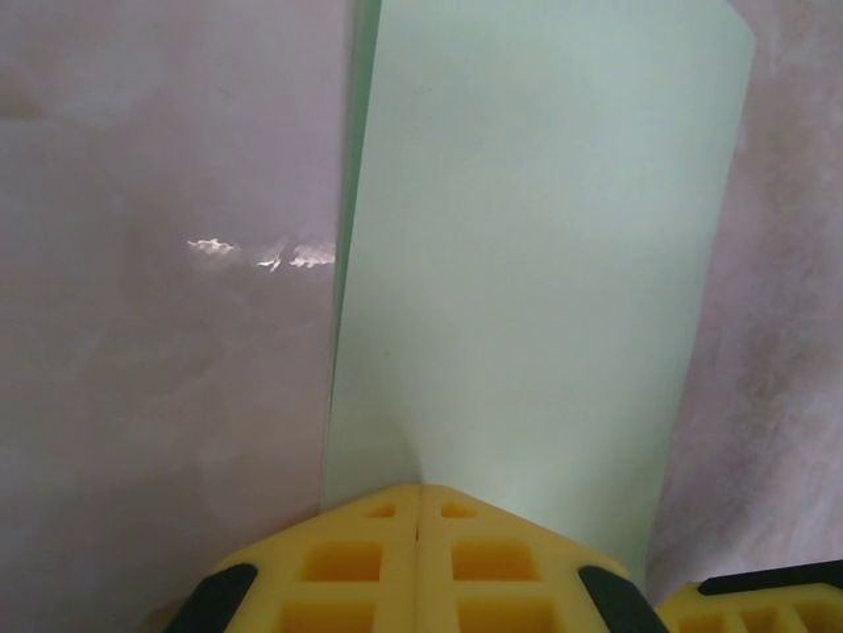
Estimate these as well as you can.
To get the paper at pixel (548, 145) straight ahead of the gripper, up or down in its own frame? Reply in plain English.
Shift up.
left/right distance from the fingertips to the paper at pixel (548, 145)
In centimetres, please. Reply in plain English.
I'd say 2.4 centimeters right.
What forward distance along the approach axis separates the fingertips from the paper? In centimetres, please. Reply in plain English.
I'd say 3.0 centimeters.
